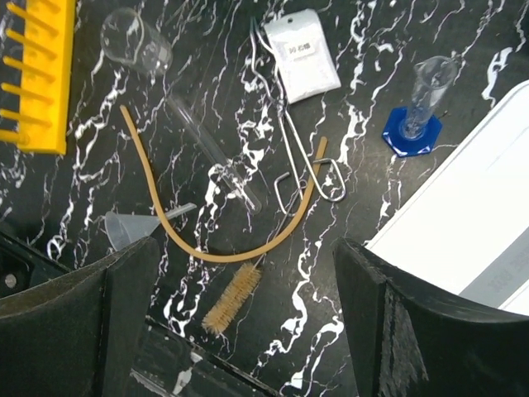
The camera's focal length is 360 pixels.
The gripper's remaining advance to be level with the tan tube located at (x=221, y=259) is 5.2 in.
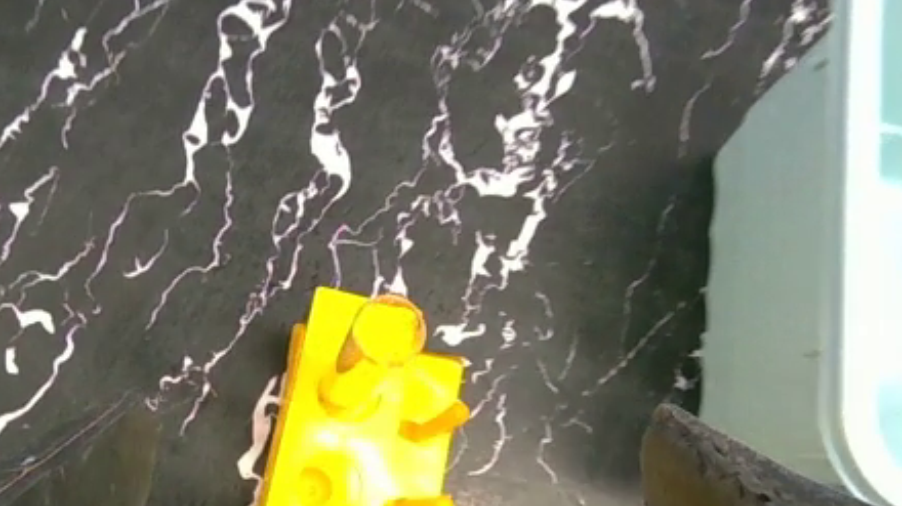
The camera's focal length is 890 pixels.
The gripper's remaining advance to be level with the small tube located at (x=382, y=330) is 4.4 in.
